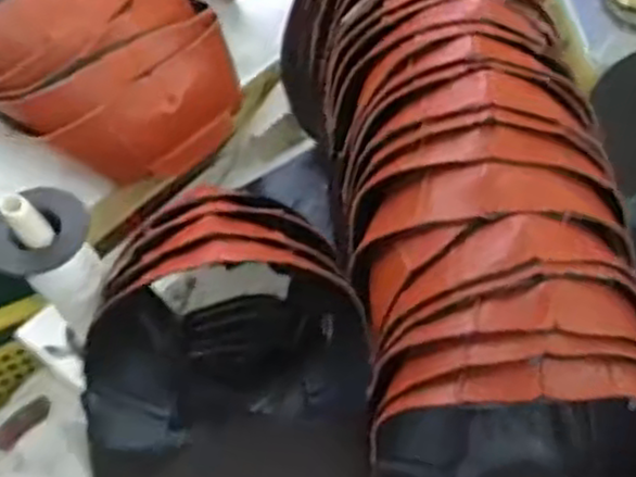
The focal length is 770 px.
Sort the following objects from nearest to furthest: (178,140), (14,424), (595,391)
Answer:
1. (595,391)
2. (178,140)
3. (14,424)

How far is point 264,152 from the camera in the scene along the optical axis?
67.3 cm

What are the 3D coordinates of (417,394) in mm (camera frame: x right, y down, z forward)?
(58, 90, 440)

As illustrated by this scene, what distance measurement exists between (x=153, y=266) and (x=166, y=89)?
0.131m

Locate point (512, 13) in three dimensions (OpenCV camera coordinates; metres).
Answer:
(0.134, -0.154, 0.511)

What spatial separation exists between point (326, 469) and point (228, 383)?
91 mm

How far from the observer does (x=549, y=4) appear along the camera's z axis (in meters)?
0.582

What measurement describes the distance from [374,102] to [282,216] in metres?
0.099

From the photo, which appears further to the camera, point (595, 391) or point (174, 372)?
point (174, 372)

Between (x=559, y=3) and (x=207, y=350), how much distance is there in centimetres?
37.2

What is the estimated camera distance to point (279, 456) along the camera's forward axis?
20.75 inches

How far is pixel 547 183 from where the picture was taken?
443 millimetres

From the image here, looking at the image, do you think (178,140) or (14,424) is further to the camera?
(14,424)

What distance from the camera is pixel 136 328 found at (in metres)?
0.547

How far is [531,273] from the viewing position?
420 millimetres

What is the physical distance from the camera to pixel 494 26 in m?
0.491

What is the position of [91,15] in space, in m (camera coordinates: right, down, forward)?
(-0.155, -0.156, 0.566)

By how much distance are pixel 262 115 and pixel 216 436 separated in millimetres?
281

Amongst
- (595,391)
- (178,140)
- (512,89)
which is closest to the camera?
(595,391)

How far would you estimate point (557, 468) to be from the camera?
1.611 feet

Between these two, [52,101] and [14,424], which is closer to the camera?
[52,101]

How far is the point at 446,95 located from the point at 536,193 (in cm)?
8.8

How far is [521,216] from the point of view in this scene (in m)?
0.433
